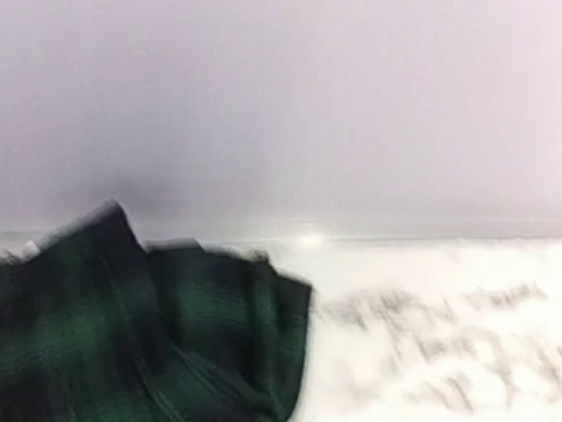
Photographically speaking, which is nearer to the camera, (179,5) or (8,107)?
(179,5)

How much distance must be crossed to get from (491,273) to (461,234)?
0.054 meters

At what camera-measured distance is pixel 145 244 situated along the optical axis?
52.1 cm

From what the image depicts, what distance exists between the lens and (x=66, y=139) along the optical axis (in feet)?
1.376

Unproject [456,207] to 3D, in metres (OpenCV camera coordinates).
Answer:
(0.183, -0.006, 0.524)

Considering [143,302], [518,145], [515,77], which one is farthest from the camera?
[518,145]

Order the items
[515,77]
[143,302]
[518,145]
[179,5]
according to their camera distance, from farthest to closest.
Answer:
[518,145] → [515,77] → [143,302] → [179,5]

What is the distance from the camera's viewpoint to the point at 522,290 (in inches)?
19.28

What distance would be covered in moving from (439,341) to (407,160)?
0.169 m

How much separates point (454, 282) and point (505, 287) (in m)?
0.056

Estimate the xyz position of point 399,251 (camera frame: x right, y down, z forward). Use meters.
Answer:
(0.119, 0.040, 0.512)

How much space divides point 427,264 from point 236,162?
21.4 centimetres

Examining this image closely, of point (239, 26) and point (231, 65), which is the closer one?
point (239, 26)

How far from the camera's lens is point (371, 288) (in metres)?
0.483

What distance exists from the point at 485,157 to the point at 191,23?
0.294 m

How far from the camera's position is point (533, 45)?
36.7 centimetres

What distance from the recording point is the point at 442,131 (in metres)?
0.441

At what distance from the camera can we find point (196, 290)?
16.44 inches

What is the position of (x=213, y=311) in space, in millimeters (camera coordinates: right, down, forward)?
(-55, 80, 409)

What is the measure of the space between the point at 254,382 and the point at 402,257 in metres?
0.210

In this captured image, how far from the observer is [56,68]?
364 millimetres

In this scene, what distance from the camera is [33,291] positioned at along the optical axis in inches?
14.94

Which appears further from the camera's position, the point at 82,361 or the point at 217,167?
the point at 217,167
